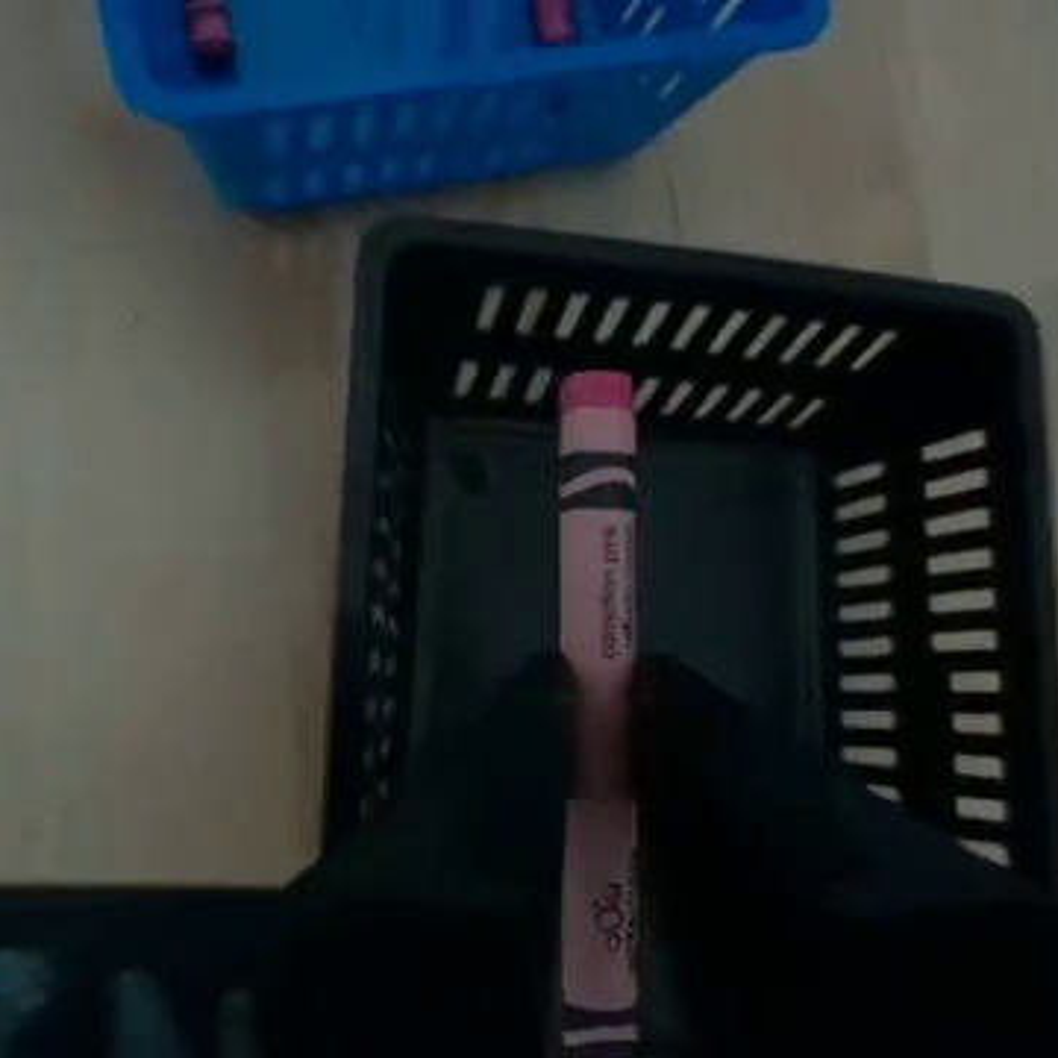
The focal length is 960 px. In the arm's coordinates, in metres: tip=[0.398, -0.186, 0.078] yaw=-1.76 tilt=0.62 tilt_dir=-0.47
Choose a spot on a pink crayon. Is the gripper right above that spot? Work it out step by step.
Pink crayon: pixel (598, 589)
Going straight down, the gripper lands at: (496, 733)
Gap right in the picture ≈ -0.003 m
Gap up in the picture ≈ 0.012 m
Picture right, in the arm's axes = (cos(yaw), sin(yaw)) = (cos(-1.76), sin(-1.76)) = (-0.188, -0.982)
Picture up, in the arm's axes = (-sin(yaw), cos(yaw)) = (0.982, -0.188)
Move = gap right × picture right + gap up × picture up = -0.003 × (-0.188, -0.982) + 0.012 × (0.982, -0.188) = (0.012, 0.001) m
Target = tip + move = (0.398, -0.186) + (0.012, 0.001) = (0.410, -0.185) m
Length of the move = √(0.012² + 0.001²) = 0.012 m
Lined up (within 0.02 m)? 0.012 < 0.02, so yes
